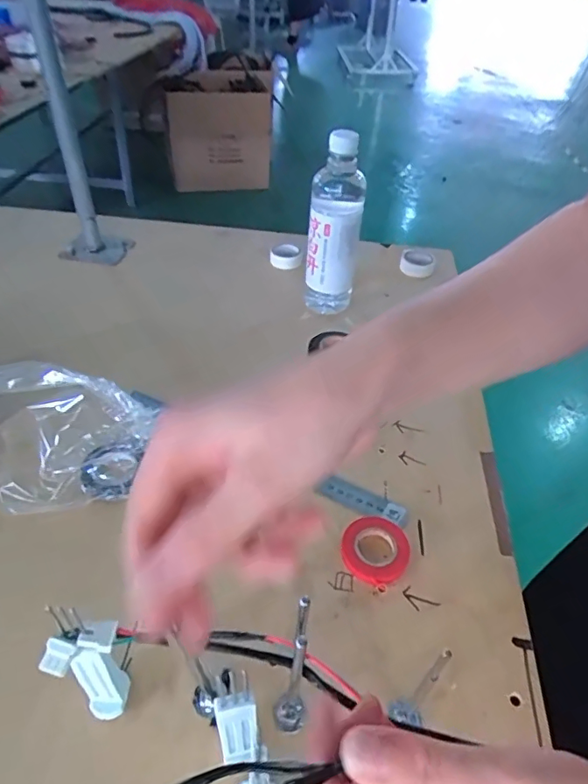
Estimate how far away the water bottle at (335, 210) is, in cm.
65.3
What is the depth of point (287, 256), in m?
0.805
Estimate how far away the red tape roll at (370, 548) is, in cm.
45.6
